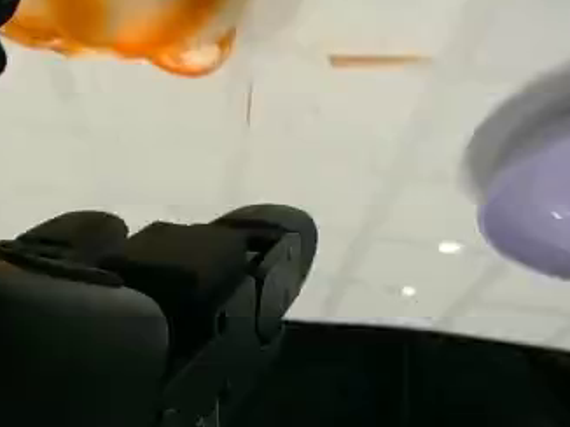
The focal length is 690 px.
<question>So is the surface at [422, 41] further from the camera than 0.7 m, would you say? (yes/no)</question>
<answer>no</answer>
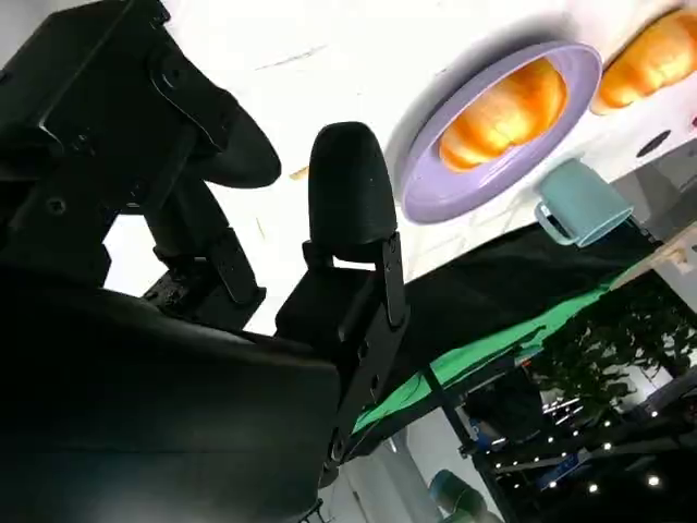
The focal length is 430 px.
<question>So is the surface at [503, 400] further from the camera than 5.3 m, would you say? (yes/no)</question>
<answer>no</answer>
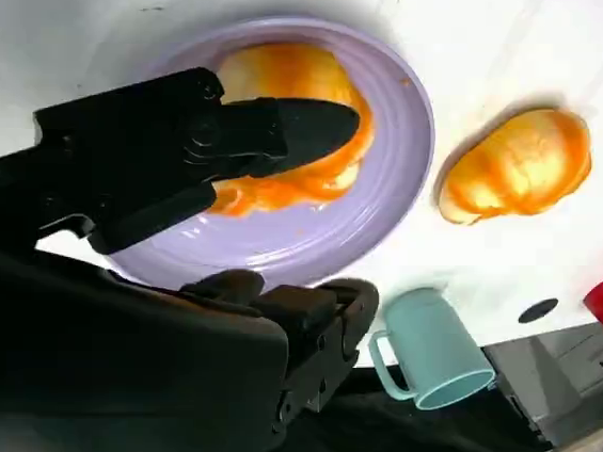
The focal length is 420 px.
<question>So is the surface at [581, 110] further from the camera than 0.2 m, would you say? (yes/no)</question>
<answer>yes</answer>
